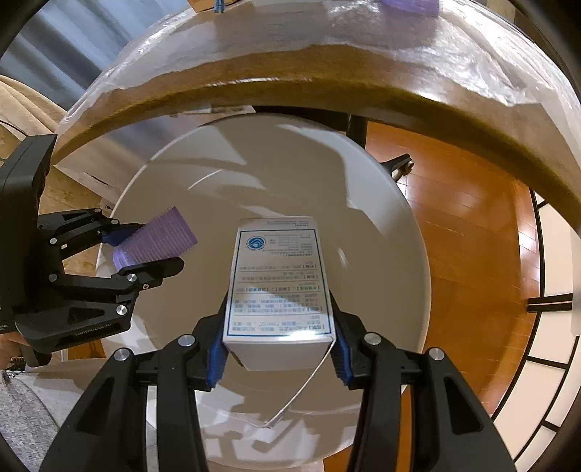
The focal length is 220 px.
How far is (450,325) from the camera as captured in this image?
0.66 meters

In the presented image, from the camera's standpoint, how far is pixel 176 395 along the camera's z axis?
0.159 ft

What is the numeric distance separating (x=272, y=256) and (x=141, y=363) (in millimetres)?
82

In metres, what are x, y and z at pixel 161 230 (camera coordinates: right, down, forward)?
(-0.102, -0.012, 0.173)

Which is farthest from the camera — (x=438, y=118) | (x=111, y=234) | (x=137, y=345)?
(x=137, y=345)

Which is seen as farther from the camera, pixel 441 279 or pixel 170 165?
pixel 441 279

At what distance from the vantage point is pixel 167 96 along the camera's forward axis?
0.08 meters

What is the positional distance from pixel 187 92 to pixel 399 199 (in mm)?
140

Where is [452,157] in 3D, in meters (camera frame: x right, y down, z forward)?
(0.877, -0.445, 0.817)

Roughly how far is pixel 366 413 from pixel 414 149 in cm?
118.6

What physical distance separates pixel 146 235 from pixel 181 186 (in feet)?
0.26

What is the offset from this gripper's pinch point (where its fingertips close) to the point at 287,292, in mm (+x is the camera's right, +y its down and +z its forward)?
(2, -15, -29)

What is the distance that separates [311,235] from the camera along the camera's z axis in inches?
4.99

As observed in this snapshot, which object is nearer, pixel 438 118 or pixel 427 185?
pixel 438 118

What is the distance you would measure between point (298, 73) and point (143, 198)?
20.7 cm

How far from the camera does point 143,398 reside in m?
0.06

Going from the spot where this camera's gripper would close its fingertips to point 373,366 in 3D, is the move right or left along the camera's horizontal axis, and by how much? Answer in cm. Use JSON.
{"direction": "right", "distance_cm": 3.0}

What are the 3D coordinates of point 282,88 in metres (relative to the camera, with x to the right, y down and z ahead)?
(0.001, -0.056, 0.065)

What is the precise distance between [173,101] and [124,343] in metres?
0.23

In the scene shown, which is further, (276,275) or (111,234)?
(111,234)

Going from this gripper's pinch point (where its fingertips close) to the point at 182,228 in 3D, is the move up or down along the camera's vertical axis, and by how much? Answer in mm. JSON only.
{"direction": "up", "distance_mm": 51}

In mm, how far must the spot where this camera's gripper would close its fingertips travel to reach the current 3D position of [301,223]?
51

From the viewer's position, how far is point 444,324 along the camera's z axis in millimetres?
667

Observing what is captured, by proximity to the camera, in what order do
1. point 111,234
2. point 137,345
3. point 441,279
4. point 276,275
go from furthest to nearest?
point 441,279 → point 137,345 → point 111,234 → point 276,275

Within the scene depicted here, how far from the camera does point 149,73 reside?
10.8cm

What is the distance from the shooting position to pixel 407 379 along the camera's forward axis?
0.06m

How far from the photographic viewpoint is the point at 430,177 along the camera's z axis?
83.6 cm
